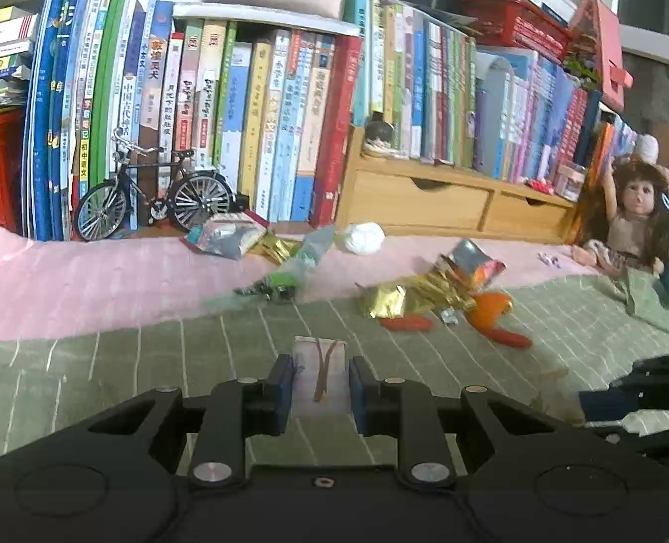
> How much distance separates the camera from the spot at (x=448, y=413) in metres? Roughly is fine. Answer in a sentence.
The range from the camera to the spot at (x=448, y=413) is 0.09 m.
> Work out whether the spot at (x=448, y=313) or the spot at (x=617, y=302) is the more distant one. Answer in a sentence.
Between the spot at (x=448, y=313) and the spot at (x=617, y=302), the greater distance from the camera belongs to the spot at (x=617, y=302).
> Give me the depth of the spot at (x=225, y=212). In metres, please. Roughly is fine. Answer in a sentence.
The distance between the lens and the spot at (x=225, y=212) is 0.39 m.
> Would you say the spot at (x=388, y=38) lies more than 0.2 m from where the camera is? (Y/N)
Y
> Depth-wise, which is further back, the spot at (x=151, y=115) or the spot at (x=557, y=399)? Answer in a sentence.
Ranking the spot at (x=151, y=115) and the spot at (x=557, y=399) by depth, the farther comes out as the spot at (x=151, y=115).
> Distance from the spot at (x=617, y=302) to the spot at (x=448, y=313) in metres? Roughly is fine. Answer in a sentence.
The distance separating the spot at (x=448, y=313) and the spot at (x=617, y=302) is roughly 0.33 m.
